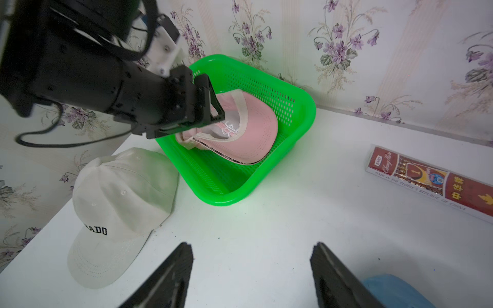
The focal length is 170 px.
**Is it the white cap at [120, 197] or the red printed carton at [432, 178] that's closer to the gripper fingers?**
the white cap

